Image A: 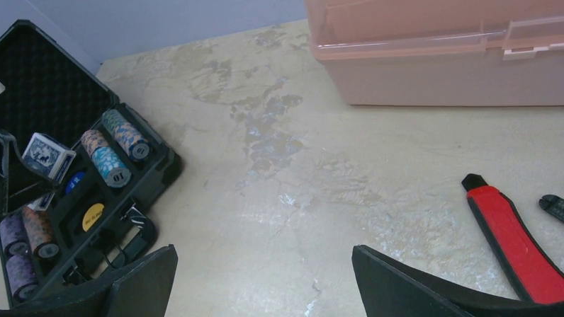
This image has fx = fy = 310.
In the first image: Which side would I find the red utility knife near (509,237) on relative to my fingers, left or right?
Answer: right
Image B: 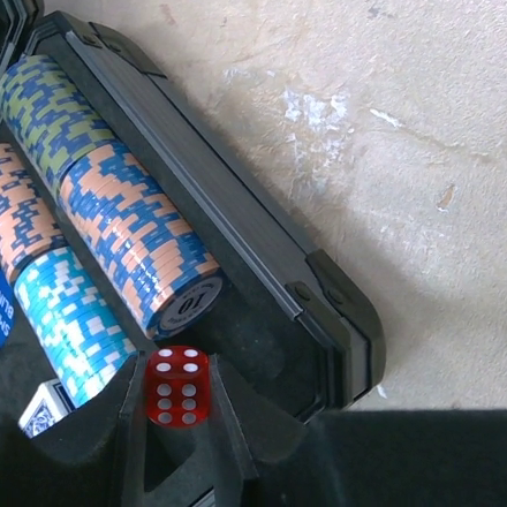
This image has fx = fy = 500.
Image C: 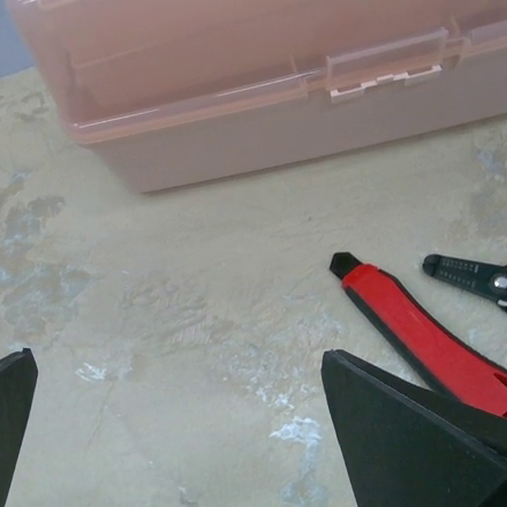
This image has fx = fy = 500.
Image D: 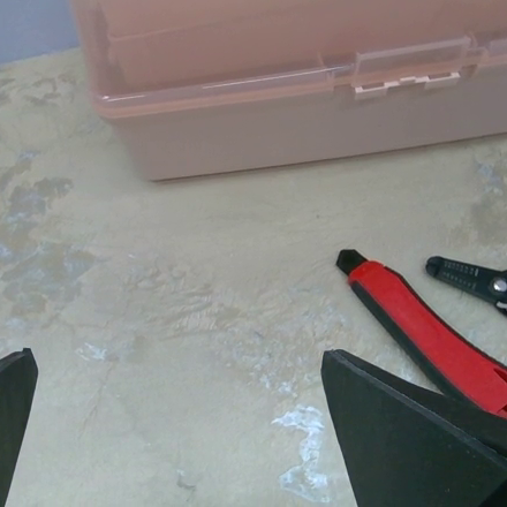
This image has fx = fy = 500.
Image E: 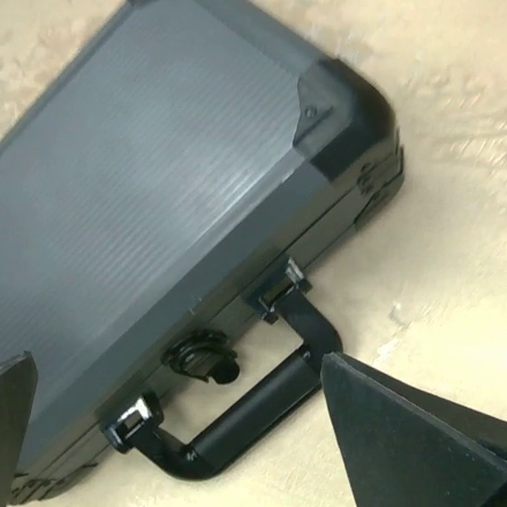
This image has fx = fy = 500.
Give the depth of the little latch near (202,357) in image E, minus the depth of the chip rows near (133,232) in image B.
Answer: 111 millimeters
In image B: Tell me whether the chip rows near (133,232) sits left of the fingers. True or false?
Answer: true
